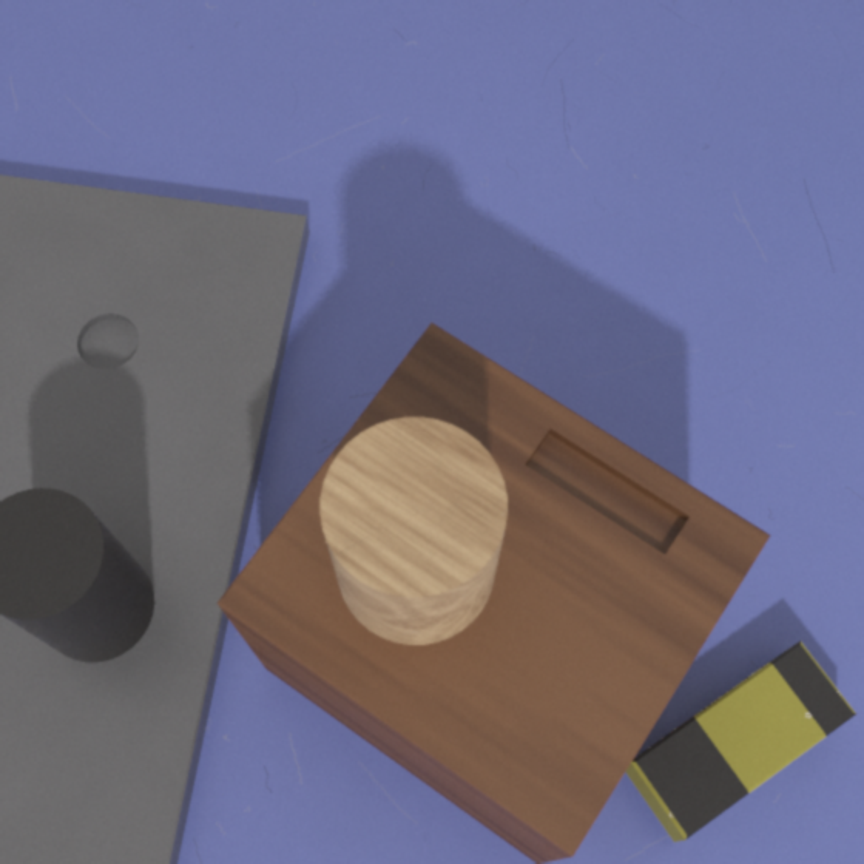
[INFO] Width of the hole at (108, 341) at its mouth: 0.7 inches
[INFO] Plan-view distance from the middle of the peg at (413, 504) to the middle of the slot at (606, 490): 1.6 inches
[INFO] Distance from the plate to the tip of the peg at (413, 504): 1.6 inches
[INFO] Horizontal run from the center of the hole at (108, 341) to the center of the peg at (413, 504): 4.6 inches
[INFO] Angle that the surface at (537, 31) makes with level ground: 0°
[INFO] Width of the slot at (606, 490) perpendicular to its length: 0.4 inches
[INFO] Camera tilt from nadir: 20°
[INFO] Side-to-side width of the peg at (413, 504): 1.2 inches
